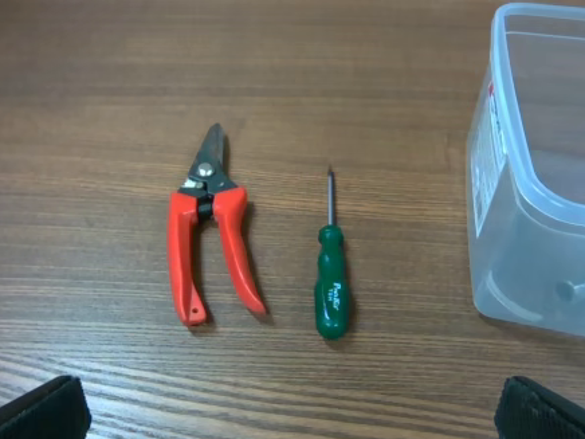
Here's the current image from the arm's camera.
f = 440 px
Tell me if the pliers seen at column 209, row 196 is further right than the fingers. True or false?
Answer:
false
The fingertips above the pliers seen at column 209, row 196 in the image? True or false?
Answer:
false
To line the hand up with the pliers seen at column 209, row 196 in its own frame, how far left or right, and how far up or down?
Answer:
2.2 in to the left, 1.0 in down
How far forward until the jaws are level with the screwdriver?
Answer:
5.1 in
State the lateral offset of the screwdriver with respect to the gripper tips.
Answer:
0.8 in to the right
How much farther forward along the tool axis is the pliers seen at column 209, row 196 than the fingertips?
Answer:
7.9 in
